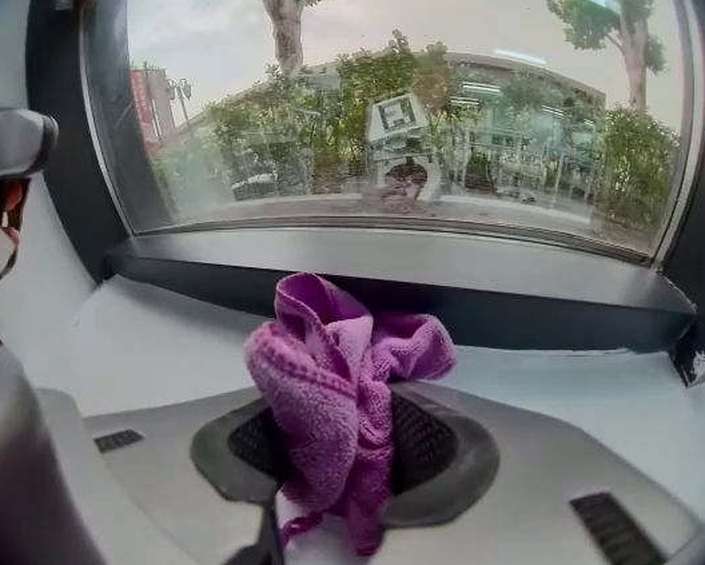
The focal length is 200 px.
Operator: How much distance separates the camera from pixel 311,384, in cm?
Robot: Pixel 311,384 sits about 7.0 centimetres away.
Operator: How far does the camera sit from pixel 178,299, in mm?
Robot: Pixel 178,299 sits about 193 millimetres away.
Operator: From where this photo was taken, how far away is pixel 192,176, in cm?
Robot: Close to 20.6 centimetres.
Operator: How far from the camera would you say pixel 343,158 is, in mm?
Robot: The camera is 156 millimetres from pixel 343,158.
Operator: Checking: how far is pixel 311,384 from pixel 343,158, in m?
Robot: Roughly 0.168 metres in a straight line.
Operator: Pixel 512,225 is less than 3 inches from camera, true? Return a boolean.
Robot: False
